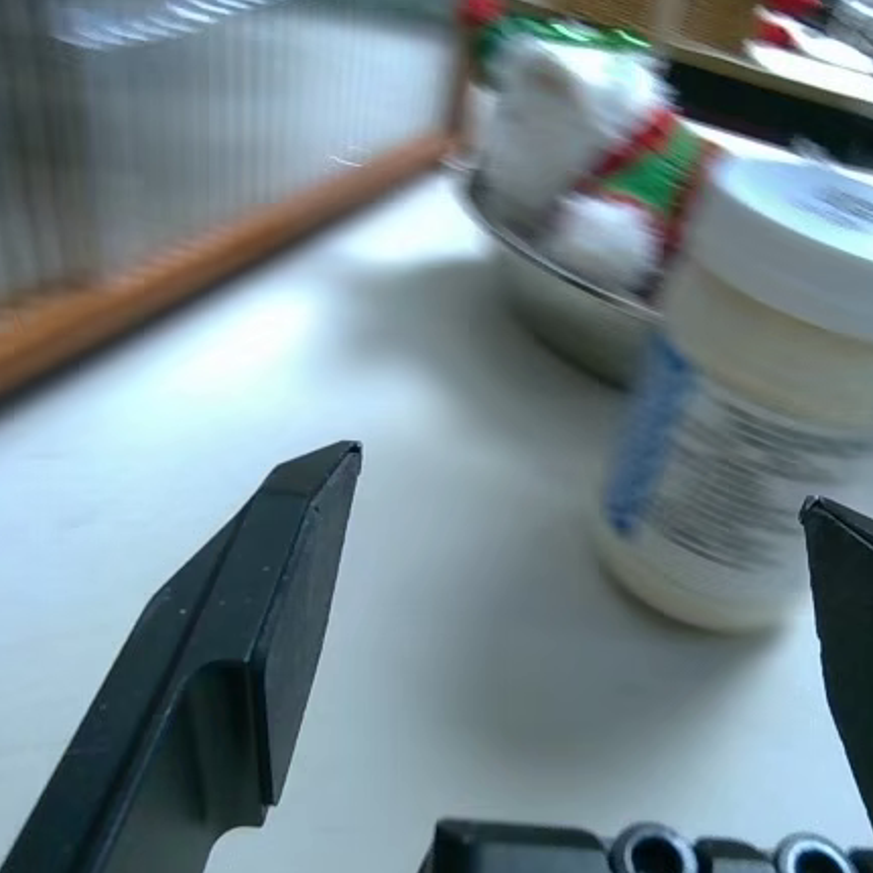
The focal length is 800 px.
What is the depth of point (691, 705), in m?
0.21
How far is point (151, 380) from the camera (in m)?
0.27
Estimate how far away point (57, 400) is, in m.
0.26
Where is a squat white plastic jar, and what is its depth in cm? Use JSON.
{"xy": [815, 287], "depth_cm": 17.9}
